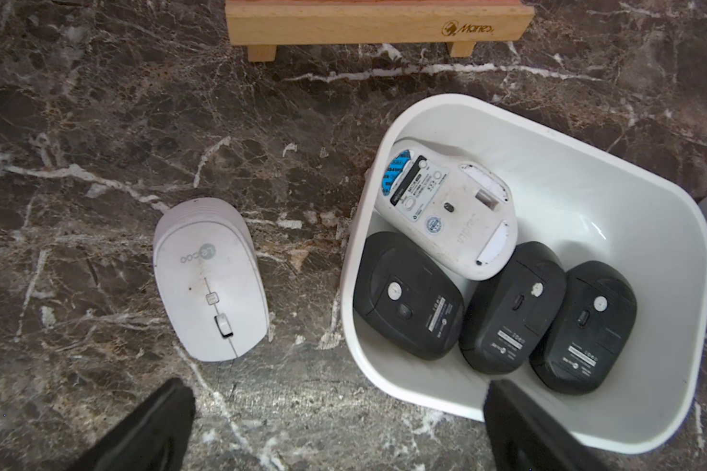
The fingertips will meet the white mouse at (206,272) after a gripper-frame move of 0.078 m to the left, 0.027 m down and 0.092 m forward.
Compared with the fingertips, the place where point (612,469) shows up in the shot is lower.
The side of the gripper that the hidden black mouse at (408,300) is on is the right.
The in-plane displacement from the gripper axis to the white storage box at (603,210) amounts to 0.216 m to the right and 0.029 m down.
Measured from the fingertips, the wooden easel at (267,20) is 0.173 m away.
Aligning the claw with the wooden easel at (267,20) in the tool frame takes 0.039 m to the left and 0.096 m up.
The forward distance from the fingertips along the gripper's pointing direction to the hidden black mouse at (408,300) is 0.099 m.
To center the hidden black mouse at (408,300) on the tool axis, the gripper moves 0.045 m to the right and 0.053 m down.
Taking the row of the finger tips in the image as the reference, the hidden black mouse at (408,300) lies above it.
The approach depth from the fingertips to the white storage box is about 0.173 m.
